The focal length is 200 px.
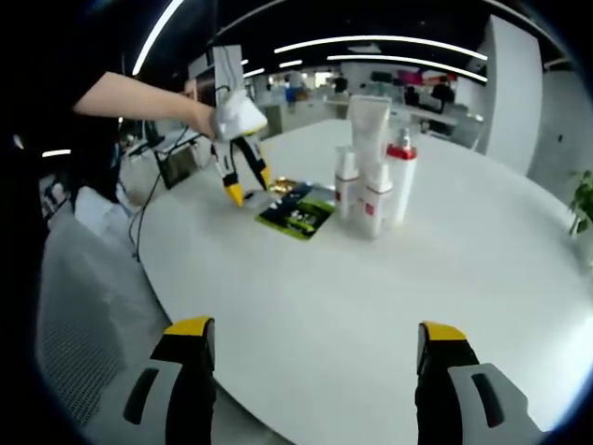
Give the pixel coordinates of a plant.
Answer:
[584,204]

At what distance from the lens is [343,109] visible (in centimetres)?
240.4

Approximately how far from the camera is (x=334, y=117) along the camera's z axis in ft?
8.06

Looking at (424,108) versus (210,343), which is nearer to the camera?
(210,343)

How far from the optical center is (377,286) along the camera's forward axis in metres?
0.21

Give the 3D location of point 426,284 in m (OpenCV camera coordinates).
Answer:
(0.160, 0.076, 0.199)

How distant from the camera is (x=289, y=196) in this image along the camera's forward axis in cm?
38.7

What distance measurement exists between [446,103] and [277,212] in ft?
13.02

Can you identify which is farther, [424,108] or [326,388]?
[424,108]

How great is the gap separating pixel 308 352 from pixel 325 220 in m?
0.20

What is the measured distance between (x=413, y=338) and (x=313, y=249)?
175 millimetres

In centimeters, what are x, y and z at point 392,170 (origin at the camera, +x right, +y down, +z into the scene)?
(12.3, -6.9, 23.0)

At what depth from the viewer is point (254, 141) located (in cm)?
34.9

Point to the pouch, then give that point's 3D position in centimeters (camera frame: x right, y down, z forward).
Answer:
[297,213], at (0.2, -1.5, 33.9)

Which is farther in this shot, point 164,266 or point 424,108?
point 424,108

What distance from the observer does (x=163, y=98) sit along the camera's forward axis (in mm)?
247

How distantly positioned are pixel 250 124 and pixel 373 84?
4.07m

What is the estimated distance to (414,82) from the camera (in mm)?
2598

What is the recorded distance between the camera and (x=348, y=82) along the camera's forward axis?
319.4cm
